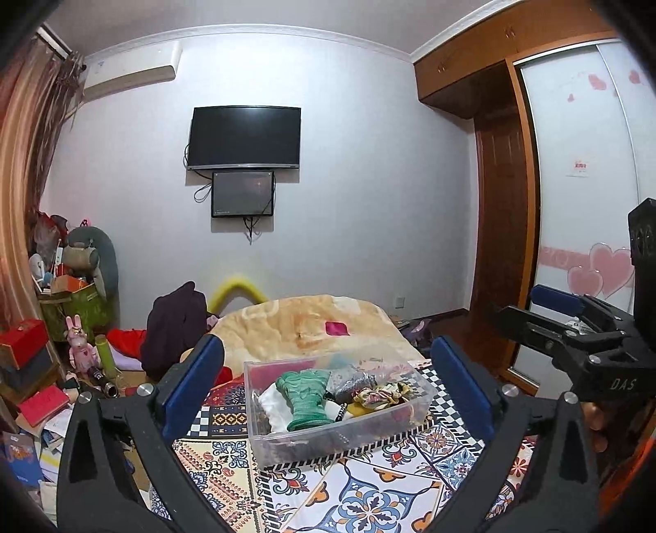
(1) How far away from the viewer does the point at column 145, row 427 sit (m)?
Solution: 0.047m from the camera.
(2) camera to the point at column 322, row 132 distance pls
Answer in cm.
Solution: Maybe 161.6cm.
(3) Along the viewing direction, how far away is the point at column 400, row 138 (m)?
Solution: The depth is 1.811m.
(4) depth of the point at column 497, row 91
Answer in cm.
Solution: The point at column 497, row 91 sits about 127.9cm away.
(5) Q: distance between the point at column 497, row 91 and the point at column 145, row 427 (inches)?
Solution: Approximately 91.3in.
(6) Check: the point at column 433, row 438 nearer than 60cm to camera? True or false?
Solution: true
